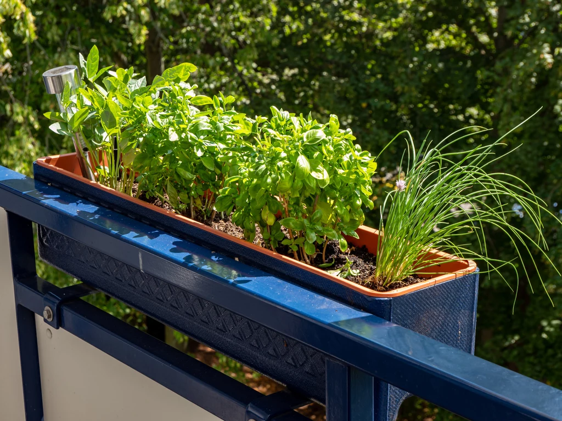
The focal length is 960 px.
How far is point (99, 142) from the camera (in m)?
1.772
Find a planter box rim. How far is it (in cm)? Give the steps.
Pixel: (457, 263)
Endpoints: (36, 163), (474, 271)
Span in pixels = √((474 − 36)² + (271 − 163)²) = 451 px
Real span ≈ 69.2 cm
Depth = focal length × real span / span in pixels = 960 × 69.2 / 451 = 147.3 cm
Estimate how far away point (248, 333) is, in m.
1.458
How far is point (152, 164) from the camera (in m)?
1.678
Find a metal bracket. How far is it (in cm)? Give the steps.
Pixel: (60, 300)
Endpoints: (43, 317), (85, 284)
Span in pixels = √((85 − 43)² + (317 − 284)²) = 53 px
Real span ≈ 9.7 cm
Depth = focal length × real span / span in pixels = 960 × 9.7 / 53 = 175.7 cm
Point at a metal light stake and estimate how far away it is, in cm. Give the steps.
Pixel: (57, 88)
Endpoints: (57, 68), (90, 179)
Span in pixels = √((90 − 57)² + (179 − 68)²) = 116 px
Real span ≈ 21.7 cm
Depth = focal length × real span / span in pixels = 960 × 21.7 / 116 = 179.6 cm
